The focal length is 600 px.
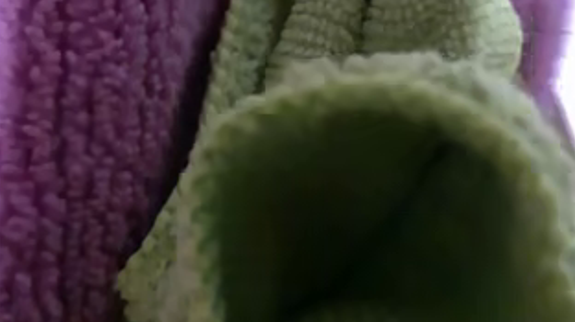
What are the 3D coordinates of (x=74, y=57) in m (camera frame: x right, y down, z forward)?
(-0.026, -0.012, 0.070)

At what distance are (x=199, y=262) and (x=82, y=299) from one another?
0.071 ft

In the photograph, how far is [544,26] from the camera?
13.9 centimetres

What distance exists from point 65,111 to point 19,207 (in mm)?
13

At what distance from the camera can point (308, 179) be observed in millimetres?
65

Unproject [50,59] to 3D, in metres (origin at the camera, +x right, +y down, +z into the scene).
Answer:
(-0.028, -0.012, 0.068)

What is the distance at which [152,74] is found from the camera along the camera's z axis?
0.08 metres

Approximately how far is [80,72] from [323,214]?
3.3 centimetres

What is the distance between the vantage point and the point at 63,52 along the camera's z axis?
0.07 m

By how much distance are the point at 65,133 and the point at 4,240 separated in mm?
14

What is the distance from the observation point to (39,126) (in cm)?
6.9

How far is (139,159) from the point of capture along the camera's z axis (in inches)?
2.99

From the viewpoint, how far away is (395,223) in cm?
7.1

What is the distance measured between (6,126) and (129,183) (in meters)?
0.02

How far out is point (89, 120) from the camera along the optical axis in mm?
72

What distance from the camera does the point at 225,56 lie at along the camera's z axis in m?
0.08

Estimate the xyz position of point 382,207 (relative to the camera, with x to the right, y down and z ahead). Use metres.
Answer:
(0.011, 0.005, 0.069)

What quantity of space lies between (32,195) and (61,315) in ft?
0.05
